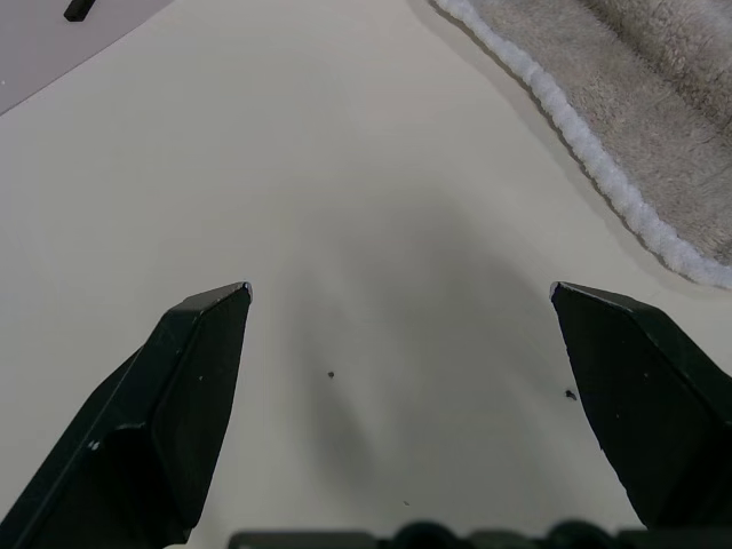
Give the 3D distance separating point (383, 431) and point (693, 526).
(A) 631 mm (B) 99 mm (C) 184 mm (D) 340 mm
B
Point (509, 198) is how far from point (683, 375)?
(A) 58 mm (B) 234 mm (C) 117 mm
C
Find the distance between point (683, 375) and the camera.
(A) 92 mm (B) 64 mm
B
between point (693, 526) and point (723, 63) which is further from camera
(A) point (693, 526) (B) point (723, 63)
B
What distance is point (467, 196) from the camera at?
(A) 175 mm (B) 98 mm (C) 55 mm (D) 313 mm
A
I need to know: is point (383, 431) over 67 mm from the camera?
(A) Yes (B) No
A
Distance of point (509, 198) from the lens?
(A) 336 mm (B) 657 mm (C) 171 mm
C
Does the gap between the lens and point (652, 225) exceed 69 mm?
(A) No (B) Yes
B
